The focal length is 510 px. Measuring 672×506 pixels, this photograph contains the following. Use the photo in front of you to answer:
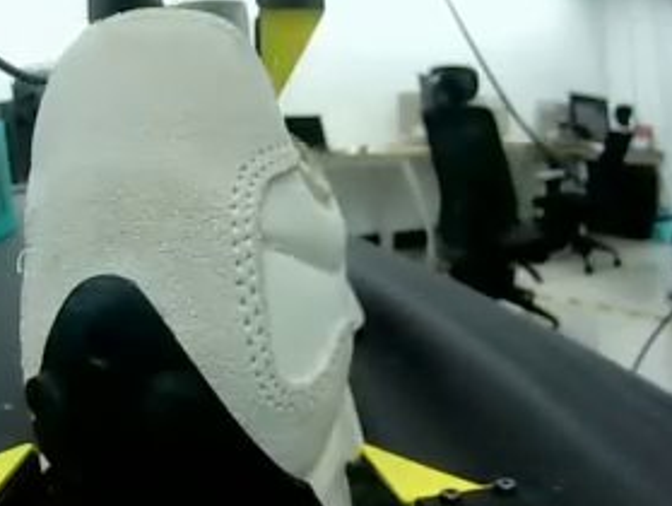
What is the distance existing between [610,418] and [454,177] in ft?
6.106

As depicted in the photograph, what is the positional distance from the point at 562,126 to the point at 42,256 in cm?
460.4

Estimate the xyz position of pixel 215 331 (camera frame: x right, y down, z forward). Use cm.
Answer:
(-1.7, 1.2, 7.2)

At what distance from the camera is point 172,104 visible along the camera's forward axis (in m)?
0.077

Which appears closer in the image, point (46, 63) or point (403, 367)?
point (403, 367)

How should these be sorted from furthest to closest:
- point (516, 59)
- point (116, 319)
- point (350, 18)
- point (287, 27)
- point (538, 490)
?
point (516, 59)
point (350, 18)
point (287, 27)
point (538, 490)
point (116, 319)

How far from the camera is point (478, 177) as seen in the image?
191.7 cm

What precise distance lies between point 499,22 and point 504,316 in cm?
412.6

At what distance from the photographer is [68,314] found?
2.68 inches

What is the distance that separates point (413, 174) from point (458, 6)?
4.890ft

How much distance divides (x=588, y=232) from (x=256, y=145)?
3.978 m

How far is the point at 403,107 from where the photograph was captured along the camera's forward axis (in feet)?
11.382

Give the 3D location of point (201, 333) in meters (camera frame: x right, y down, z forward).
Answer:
(-0.019, 0.012, 0.072)

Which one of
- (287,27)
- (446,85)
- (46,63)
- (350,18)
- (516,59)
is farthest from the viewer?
(516,59)

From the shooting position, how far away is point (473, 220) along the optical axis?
1.959 m

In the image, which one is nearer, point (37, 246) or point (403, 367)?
point (37, 246)

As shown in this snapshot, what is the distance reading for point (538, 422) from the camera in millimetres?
165

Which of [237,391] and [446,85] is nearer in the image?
[237,391]

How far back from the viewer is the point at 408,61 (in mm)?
3440

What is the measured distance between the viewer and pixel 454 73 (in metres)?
1.892

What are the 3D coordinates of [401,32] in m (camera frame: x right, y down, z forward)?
(0.533, -1.544, 3.389)

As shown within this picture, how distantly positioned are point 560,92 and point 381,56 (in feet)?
5.937

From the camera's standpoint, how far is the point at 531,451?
0.149 meters
